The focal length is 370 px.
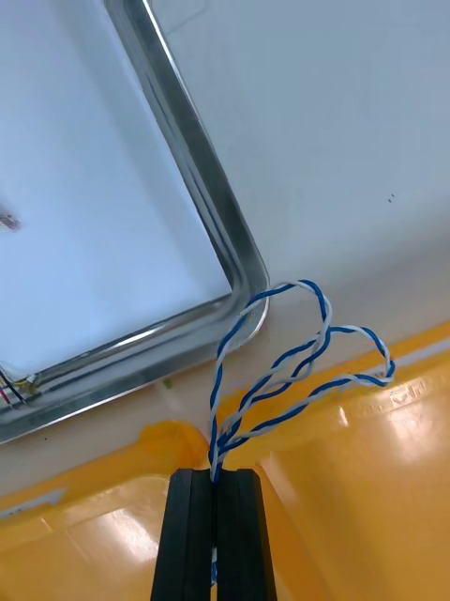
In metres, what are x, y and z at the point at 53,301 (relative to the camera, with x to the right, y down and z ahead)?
(-0.110, 0.001, 0.250)

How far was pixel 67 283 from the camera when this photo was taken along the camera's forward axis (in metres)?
0.246

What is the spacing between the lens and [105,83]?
0.211 meters

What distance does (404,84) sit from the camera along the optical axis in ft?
0.673

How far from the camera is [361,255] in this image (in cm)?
23.5

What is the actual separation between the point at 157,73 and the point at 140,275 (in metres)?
0.115

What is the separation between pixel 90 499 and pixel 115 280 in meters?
0.133

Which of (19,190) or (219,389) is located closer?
(19,190)

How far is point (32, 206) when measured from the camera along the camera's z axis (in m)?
0.233

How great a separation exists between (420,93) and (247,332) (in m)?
0.167

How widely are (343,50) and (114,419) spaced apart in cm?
28.1

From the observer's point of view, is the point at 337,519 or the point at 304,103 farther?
the point at 337,519

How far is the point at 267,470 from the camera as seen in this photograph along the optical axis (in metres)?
0.280

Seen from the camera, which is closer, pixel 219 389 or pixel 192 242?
pixel 192 242

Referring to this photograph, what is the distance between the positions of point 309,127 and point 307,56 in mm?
37

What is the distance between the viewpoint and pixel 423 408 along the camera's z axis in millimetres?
259

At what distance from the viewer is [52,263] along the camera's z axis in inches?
9.54

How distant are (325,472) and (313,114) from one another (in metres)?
0.248

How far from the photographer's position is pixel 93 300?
248mm

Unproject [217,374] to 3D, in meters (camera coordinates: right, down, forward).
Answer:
(0.000, 0.052, 0.261)

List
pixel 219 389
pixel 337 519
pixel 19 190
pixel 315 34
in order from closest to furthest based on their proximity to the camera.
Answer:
pixel 315 34, pixel 19 190, pixel 219 389, pixel 337 519

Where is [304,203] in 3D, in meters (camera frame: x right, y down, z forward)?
(0.054, -0.060, 0.227)

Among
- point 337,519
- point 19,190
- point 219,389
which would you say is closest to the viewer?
point 19,190
